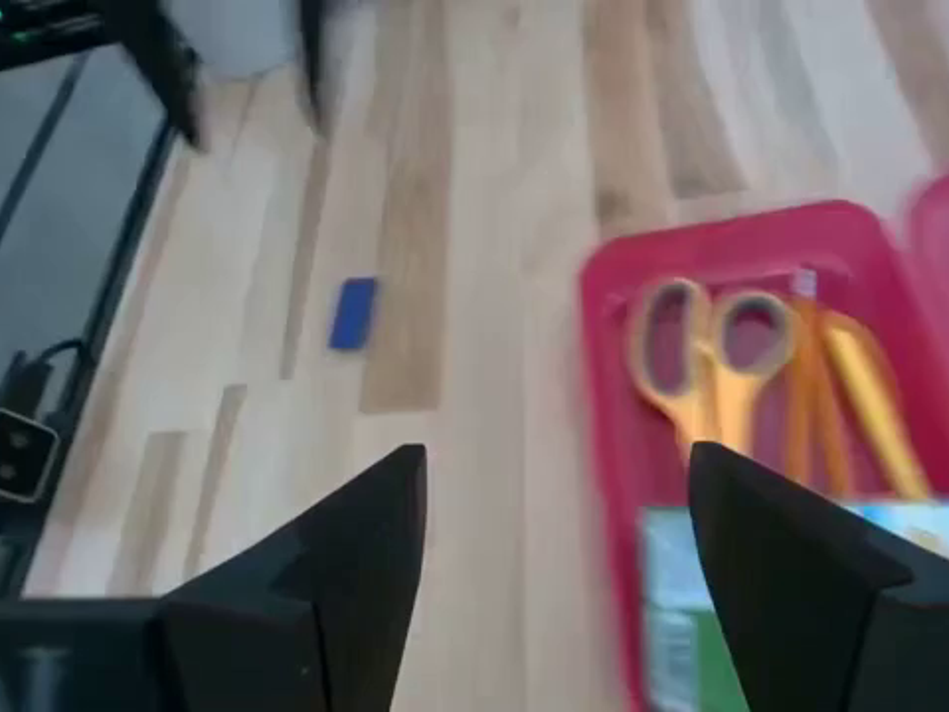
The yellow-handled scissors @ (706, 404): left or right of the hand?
right
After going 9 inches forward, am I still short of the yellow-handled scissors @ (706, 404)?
no
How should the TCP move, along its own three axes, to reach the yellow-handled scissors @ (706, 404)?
3.6 inches to the right, 2.7 inches down and 6.8 inches forward
